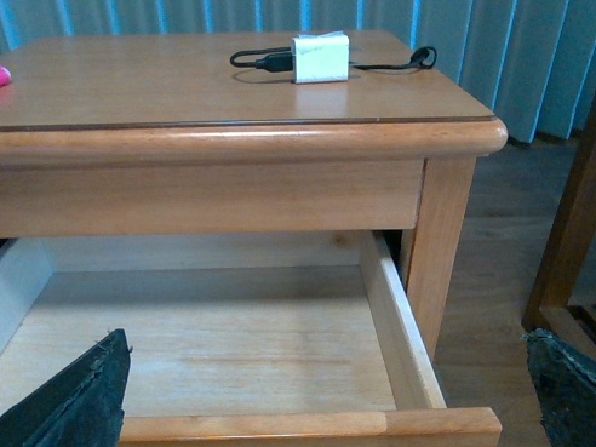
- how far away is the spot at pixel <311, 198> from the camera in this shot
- 0.37 m
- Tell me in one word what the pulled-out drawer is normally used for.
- Storage
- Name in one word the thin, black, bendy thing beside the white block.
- Cable
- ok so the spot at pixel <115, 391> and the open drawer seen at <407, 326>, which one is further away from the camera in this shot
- the open drawer seen at <407, 326>
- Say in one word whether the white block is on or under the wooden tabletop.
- On
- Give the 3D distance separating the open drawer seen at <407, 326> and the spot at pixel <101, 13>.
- 1.18 m
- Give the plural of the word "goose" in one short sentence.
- The plural of "goose" is "geese".
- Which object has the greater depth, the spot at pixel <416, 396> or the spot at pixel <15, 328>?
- the spot at pixel <15, 328>
